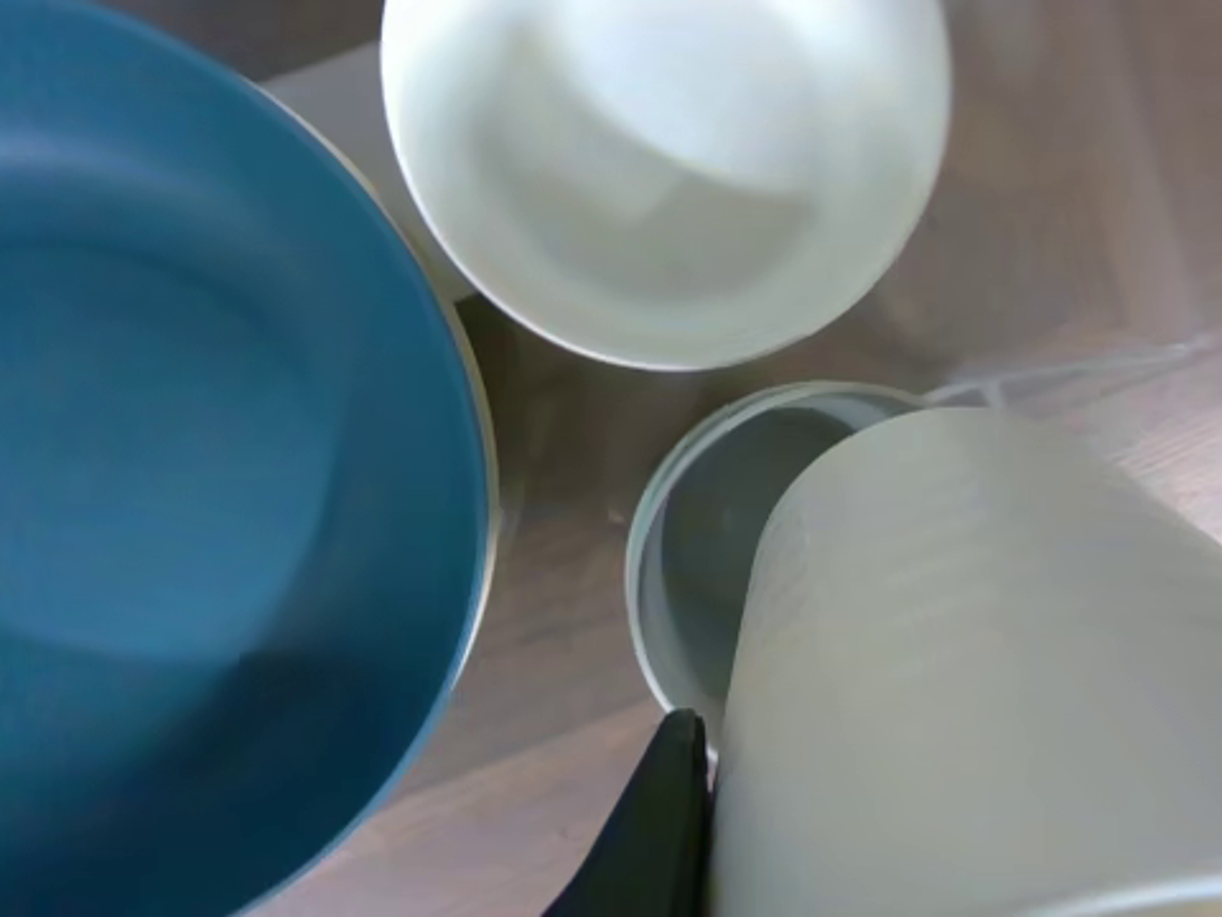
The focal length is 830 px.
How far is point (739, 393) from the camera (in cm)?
25.1
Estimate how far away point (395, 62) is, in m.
0.17
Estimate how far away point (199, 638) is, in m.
0.21
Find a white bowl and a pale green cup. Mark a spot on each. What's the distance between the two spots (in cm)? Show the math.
White bowl: at (665, 166), depth ≈ 22.0 cm
Pale green cup: at (688, 520), depth ≈ 24.9 cm
Difference across the image ≈ 9.6 cm
Depth difference = 24.9 - 22.0 = 2.9 cm
Total distance = √(difference across the image² + depth difference²) = √(9.6² + 2.9²) = 10.0 cm
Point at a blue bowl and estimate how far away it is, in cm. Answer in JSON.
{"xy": [143, 485], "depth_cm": 21.0}
